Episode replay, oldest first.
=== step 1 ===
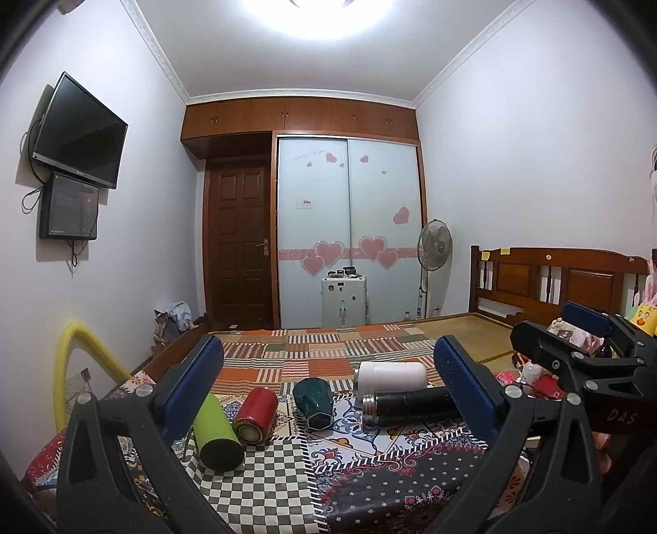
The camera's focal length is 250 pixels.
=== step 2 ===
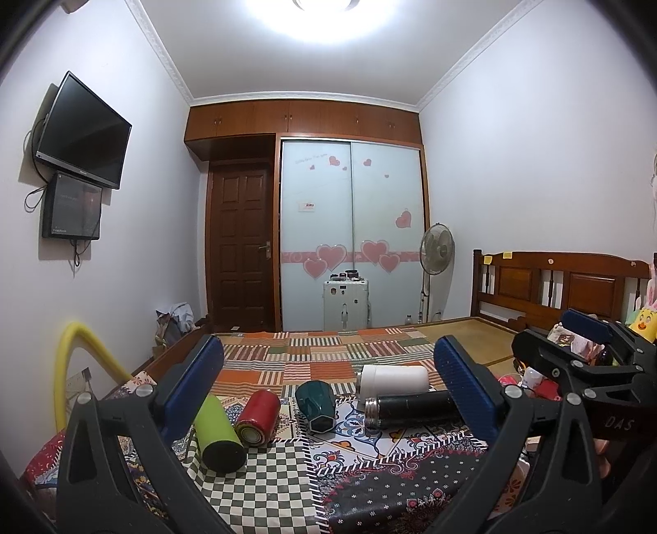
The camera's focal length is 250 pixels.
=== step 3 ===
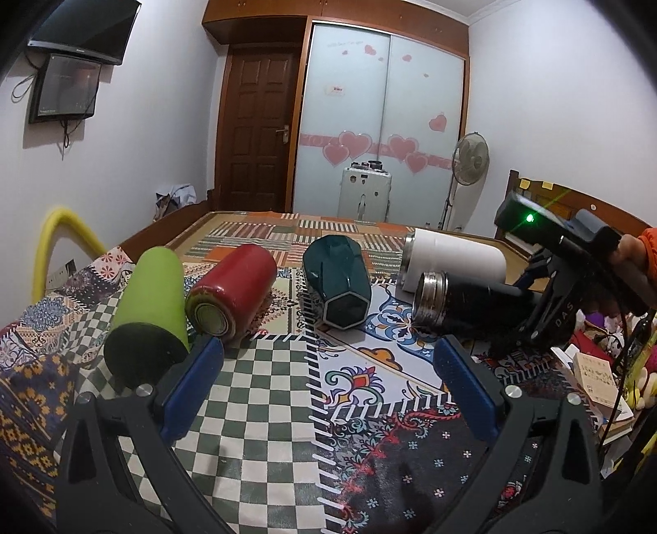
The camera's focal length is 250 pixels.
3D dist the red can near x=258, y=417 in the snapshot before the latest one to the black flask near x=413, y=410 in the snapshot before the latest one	0.25 m
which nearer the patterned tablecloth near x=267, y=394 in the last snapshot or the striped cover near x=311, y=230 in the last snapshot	The patterned tablecloth
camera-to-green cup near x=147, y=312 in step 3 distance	0.13 m
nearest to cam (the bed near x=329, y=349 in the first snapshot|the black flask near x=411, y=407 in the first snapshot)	The black flask
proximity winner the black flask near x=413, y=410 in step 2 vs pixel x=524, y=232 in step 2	The black flask near x=413, y=410 in step 2
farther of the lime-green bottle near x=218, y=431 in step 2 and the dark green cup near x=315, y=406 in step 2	The dark green cup
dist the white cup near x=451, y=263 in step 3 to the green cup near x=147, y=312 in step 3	0.30 m
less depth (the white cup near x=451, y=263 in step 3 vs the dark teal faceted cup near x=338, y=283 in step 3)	The dark teal faceted cup
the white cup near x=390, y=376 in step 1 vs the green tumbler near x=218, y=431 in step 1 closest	The green tumbler
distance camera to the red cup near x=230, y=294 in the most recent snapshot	0.19 m
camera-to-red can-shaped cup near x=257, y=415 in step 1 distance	0.34 m
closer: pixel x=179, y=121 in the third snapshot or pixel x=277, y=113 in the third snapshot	Pixel x=179, y=121 in the third snapshot
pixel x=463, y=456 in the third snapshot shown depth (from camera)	0.11 m
